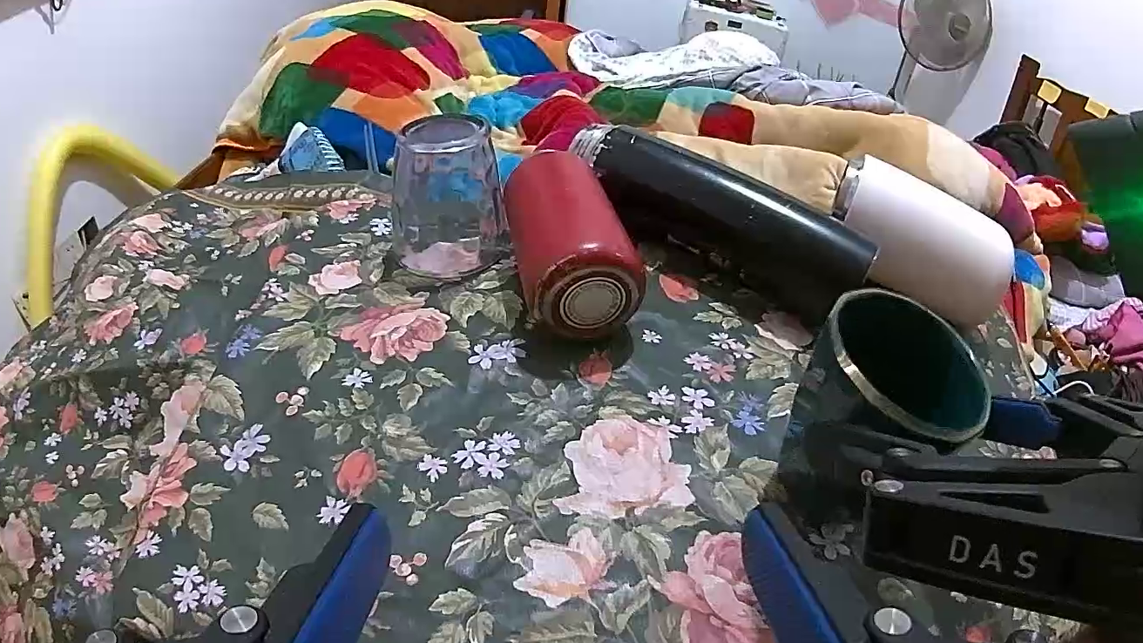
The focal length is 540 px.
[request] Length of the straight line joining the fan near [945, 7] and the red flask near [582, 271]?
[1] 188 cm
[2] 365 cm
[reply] 1
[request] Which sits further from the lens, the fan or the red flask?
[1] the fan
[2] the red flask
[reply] 1
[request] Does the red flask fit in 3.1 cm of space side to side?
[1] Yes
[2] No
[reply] 2
